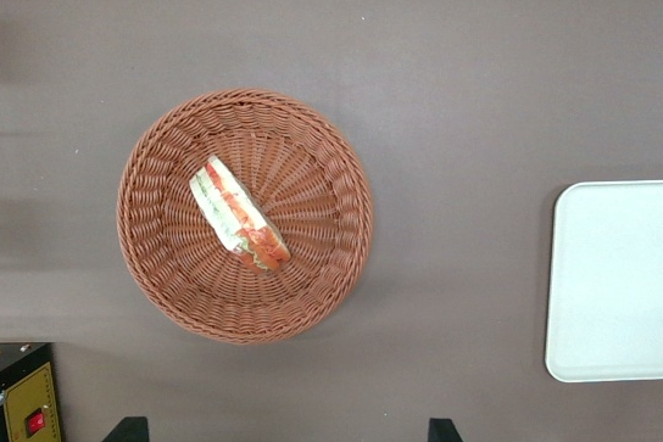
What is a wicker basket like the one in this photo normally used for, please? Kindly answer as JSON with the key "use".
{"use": "holding or serving food and other items"}
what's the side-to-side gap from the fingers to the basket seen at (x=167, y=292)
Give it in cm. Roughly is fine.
left by 18
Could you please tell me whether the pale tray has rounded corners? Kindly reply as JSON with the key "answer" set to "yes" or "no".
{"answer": "yes"}
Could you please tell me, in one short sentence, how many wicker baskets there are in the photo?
There is one wicker basket.
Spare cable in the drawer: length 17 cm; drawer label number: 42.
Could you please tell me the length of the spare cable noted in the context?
17 cm
